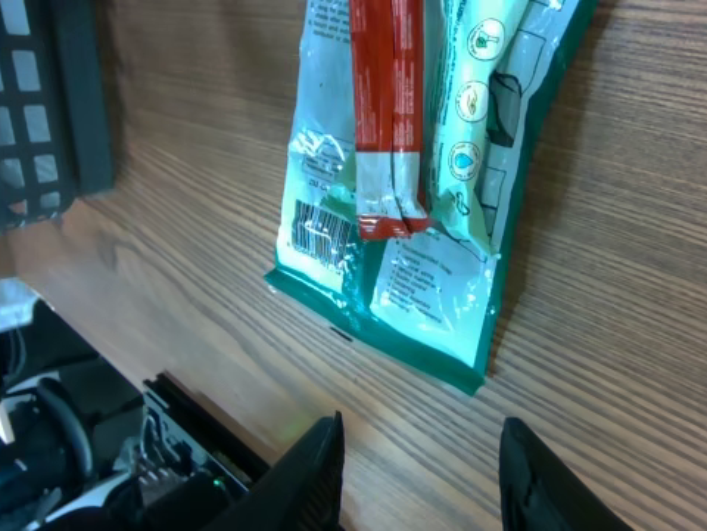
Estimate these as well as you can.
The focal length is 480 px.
Best lateral move for the gripper to clear the barcode: right.
The packet at pixel x=404, y=292 is offset from the barcode at pixel x=318, y=229, in the camera's directions, by 1.8in to the right, 1.3in down and 0.6in back.
